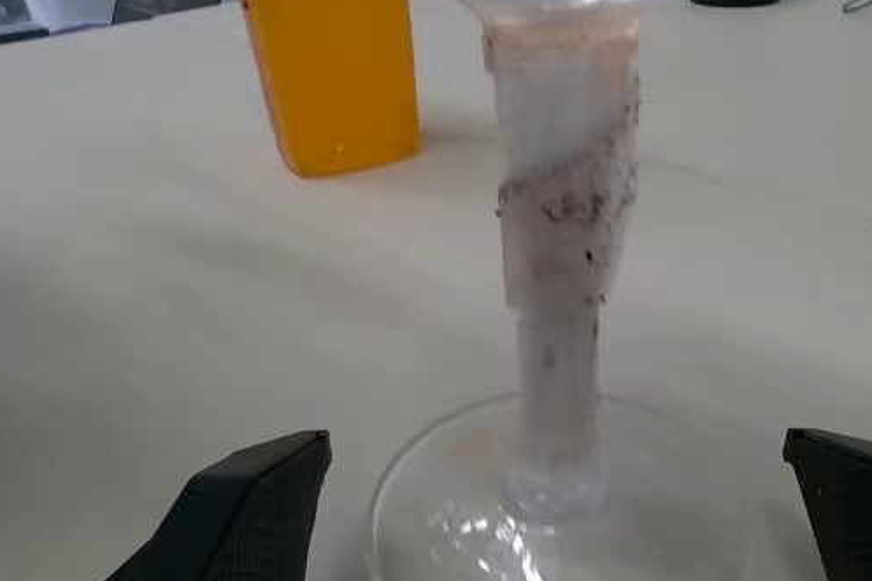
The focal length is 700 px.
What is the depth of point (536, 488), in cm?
12.2
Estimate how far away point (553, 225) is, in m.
0.084
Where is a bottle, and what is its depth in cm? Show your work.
Position in the image: (328, 25)
Edge pixels: (260, 72), (412, 56)
Span in pixels = sqrt((412 - 260)^2 + (72 - 56)^2) = 153 px
True span ≈ 5.7 cm
Depth = focal length * true span / span in pixels = 700 * 5.7 / 153 = 26.1 cm
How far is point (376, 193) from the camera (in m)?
0.251
